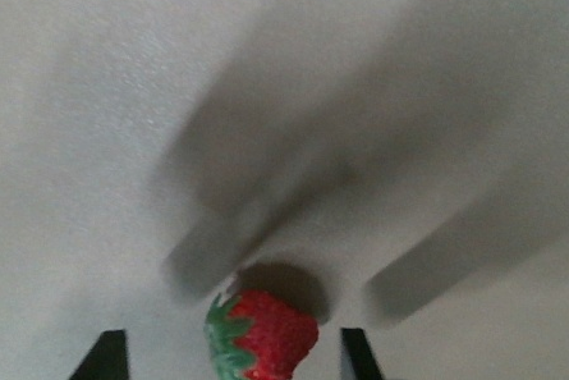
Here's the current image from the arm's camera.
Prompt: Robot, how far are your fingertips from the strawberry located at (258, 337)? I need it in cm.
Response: 1.4 centimetres, roughly.

